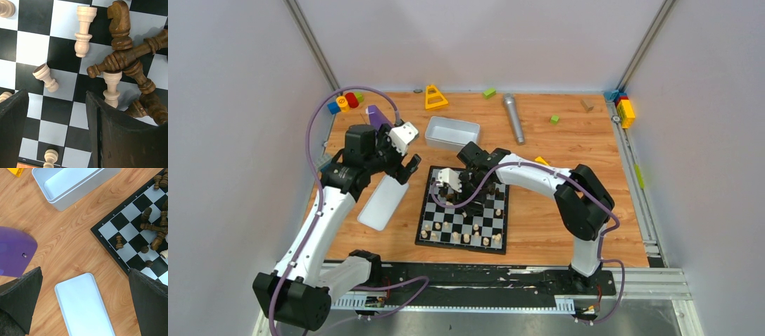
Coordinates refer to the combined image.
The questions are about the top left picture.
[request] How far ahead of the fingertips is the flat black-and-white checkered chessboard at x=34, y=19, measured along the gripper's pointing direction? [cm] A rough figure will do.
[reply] 5 cm
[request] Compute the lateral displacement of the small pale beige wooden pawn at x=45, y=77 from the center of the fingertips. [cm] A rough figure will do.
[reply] left by 1 cm
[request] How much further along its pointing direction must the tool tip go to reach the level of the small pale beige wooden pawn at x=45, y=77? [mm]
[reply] 16 mm
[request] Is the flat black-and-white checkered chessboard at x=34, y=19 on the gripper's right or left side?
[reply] left
